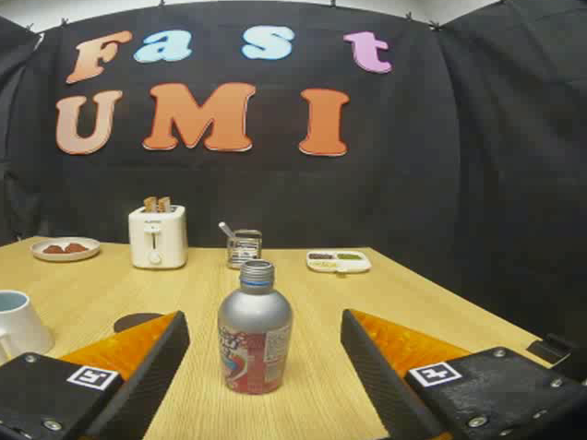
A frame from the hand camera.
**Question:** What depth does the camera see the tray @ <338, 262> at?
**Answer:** 71.3 cm

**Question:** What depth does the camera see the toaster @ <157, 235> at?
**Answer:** 60.9 cm

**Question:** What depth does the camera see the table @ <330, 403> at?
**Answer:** 24.4 cm

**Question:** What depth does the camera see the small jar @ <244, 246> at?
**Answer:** 71.6 cm

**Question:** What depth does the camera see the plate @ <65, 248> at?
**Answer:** 65.0 cm

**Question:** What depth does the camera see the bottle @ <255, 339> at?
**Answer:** 23.0 cm

